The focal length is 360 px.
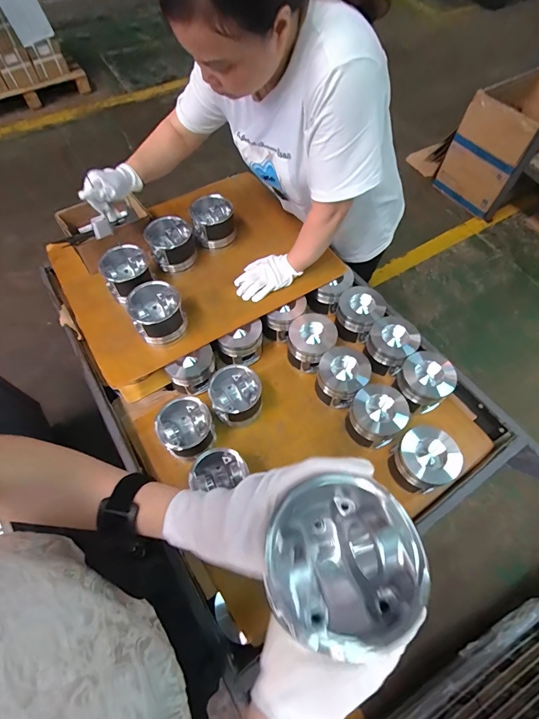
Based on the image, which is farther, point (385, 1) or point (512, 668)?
point (512, 668)

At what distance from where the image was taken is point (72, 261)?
92.8cm

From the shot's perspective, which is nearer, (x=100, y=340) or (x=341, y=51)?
(x=341, y=51)

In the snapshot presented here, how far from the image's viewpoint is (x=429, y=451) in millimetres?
716

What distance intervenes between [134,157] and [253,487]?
2.649 ft

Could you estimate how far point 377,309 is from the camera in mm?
892

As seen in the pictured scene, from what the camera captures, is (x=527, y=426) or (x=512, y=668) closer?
(x=512, y=668)

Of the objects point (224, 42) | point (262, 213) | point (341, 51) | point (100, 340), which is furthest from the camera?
point (262, 213)

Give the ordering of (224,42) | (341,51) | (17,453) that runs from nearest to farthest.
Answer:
1. (17,453)
2. (224,42)
3. (341,51)

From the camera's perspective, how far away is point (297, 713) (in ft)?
0.892

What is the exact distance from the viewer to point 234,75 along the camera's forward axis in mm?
549

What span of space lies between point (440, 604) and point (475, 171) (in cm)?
210.0

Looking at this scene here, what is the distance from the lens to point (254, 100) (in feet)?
2.143

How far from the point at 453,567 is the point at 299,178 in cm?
141.5

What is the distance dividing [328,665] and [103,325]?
0.798 metres

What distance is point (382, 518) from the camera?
0.902ft

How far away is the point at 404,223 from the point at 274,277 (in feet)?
6.116

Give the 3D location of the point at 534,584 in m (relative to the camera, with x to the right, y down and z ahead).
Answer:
(0.873, 0.742, 1.198)

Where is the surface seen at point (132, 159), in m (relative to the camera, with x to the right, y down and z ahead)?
(-0.301, -0.440, 0.800)

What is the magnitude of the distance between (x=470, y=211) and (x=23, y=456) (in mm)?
2488

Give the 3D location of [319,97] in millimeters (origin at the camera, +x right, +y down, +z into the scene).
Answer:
(76, -401, 557)

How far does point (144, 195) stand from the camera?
89.89 inches

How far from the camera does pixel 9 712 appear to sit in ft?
0.592
